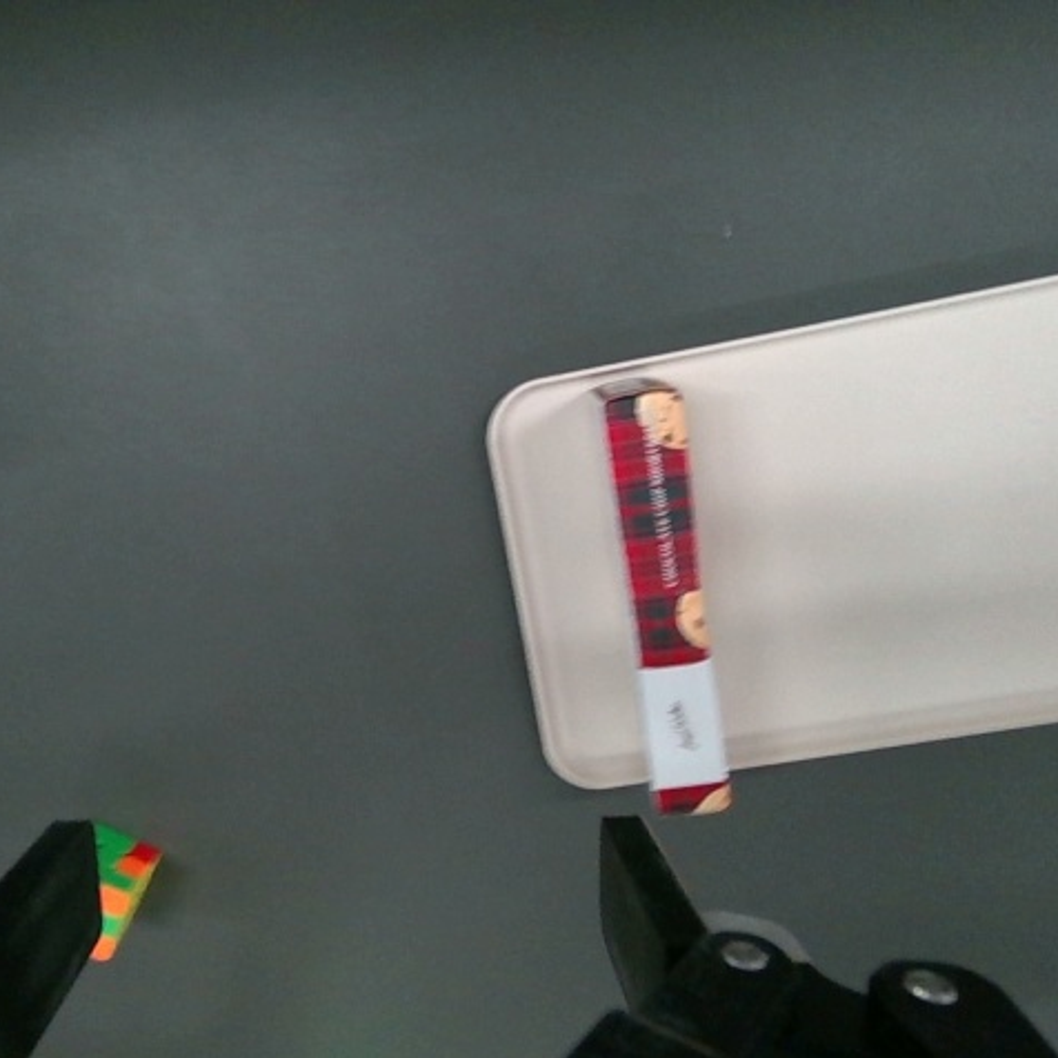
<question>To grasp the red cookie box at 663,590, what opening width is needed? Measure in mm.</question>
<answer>34</answer>
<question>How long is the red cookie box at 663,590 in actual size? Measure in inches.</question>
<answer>9.1</answer>
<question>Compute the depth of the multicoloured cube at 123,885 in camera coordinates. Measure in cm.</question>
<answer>56.7</answer>
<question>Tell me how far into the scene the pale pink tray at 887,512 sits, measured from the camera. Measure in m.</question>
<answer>0.507</answer>
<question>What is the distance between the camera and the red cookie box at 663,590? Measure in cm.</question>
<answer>44.6</answer>
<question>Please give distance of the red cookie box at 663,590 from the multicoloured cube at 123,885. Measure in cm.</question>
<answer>39.7</answer>
